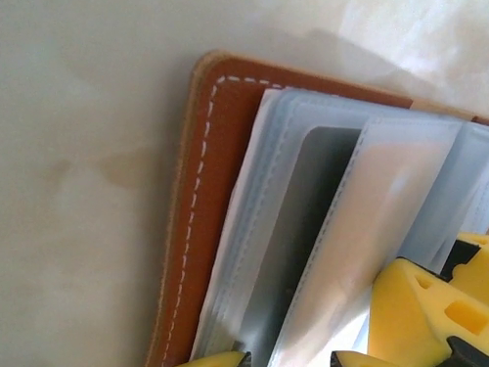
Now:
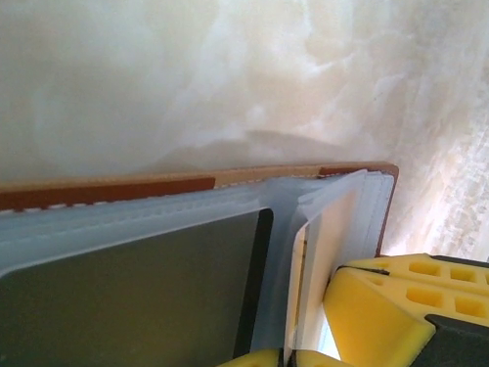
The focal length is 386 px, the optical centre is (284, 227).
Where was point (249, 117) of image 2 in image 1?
[449, 55]
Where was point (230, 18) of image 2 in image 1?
out of view
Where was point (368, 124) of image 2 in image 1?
out of view
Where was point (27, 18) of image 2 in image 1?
out of view
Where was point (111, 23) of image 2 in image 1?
out of view
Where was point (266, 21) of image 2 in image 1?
out of view
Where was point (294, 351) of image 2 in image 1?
on the gripper
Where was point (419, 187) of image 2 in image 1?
out of view
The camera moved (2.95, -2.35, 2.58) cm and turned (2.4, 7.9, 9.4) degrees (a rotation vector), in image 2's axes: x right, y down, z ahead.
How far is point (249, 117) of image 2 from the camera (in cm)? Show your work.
Match in image 1: (449, 55)
Lens distortion: small
Corrected for the turn = (449, 55) rotated by (-2.4, -7.9, -9.4) degrees = (360, 62)
Shift in x = 360 - 249 = 111 px
Pixels from centre = 360 - 284 = 76 px
Depth = (focal length * move right - pixels from centre * move ahead) / shift = (386 * 2.95 - 76 * 2.58) / 111 = (1138.7 - 196.08) / 111 = 942.62 / 111 = 8.5 cm
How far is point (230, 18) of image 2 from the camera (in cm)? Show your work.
Match in image 1: out of view, so can't triangulate
Depth ~ 7.0 cm
